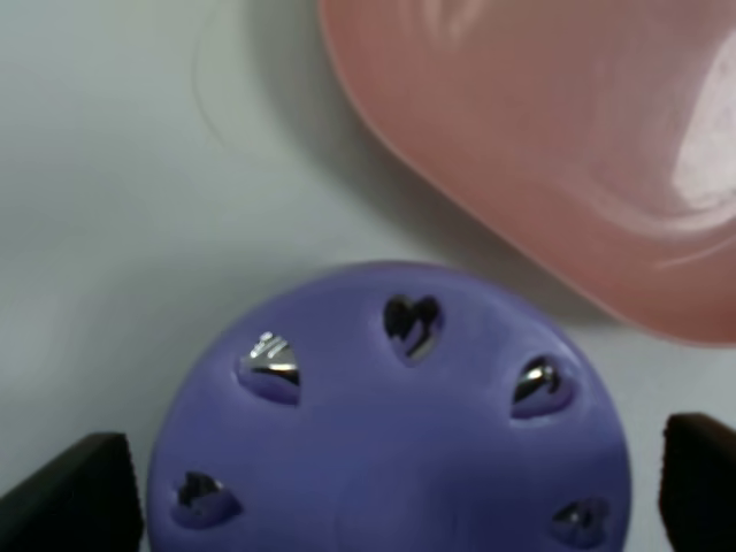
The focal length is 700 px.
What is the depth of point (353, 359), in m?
0.099
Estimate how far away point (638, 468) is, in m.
0.156
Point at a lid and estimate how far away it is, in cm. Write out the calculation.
Position in the image: (391, 488)
Edge pixels: (170, 407), (613, 407)
Apparent size = 613 − 170 = 443 px
Real size ≈ 6.4 cm
Distance from the camera = focal length × real size / apparent size = 700 × 6.4 / 443 = 10.1 cm
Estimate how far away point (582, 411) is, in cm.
10.2
